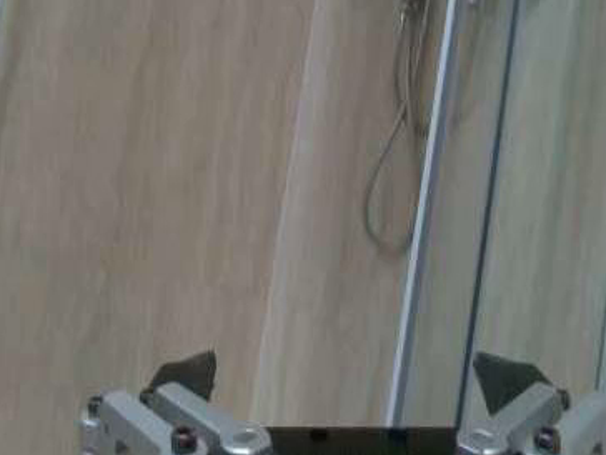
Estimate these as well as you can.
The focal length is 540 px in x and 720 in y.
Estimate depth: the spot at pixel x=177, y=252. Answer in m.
1.295 m.
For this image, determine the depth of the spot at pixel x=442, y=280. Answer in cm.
105.2 cm.
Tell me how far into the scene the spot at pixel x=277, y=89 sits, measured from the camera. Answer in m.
1.428 m.
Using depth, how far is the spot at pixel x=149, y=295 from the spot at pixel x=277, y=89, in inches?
20.2 in.
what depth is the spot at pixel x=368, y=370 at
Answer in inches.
45.7 in.
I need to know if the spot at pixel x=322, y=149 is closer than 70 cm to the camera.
No.
